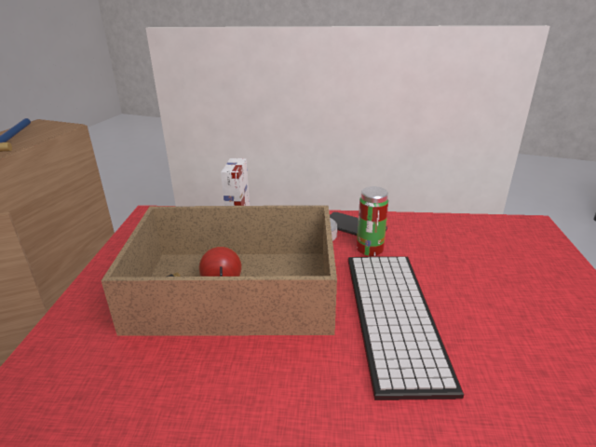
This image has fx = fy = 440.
Need to know the nearer one: the jar at (372, 221) or the point at (392, 208). jar at (372, 221)
Am I right that the point at (70, 237) is closer to the camera than the keyboard at (399, 332), or not? no
Is it the point at (225, 314) or the point at (322, 225) that's closer to the camera? point at (225, 314)
How far from the camera would you say the point at (531, 301) is (cm)? No need to be exact. 83
What is the direct line distance between the jar at (372, 221) and the keyboard at (399, 332) (cm)? No need to be exact. 26
If I'm looking through this camera, how far away is the point at (506, 211) (cm)? No need to be exact. 265
The point at (209, 223): less than 40 cm from camera? no
